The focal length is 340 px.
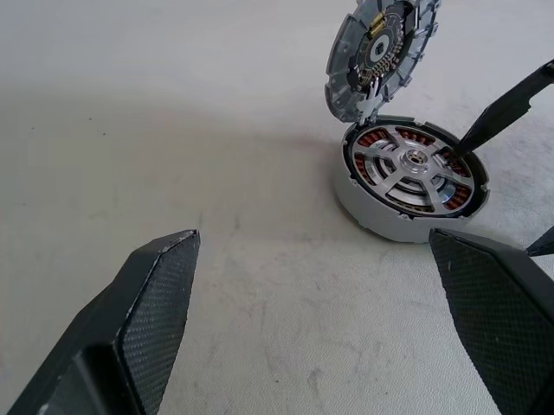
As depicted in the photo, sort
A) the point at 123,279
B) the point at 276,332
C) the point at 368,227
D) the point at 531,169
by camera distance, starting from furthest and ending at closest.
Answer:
the point at 531,169 > the point at 368,227 > the point at 276,332 > the point at 123,279

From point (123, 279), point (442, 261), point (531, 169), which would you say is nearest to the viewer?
point (123, 279)

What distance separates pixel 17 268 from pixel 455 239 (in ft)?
0.63

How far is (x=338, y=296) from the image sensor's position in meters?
0.18

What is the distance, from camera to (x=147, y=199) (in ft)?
0.67

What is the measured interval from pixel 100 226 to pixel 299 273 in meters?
0.11

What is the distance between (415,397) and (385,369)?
0.054ft

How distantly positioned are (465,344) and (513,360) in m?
0.02

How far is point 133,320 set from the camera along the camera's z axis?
0.202 feet

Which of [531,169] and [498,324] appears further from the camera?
[531,169]

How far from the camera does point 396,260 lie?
0.20 meters

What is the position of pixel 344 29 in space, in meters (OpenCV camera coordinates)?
(0.033, -0.088, 0.166)

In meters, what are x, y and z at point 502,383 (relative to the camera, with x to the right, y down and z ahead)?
(0.047, 0.036, 0.070)

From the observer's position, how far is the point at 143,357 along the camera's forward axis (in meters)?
0.06

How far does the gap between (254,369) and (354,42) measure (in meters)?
0.17

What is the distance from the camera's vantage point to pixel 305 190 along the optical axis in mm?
223

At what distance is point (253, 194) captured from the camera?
21.5 centimetres

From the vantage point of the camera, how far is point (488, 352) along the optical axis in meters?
0.07

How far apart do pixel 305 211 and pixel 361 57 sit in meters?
0.09

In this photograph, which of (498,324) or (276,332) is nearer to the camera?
(498,324)

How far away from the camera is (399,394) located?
0.15 metres

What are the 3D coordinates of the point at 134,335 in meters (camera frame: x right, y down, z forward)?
(-0.026, 0.023, 0.061)
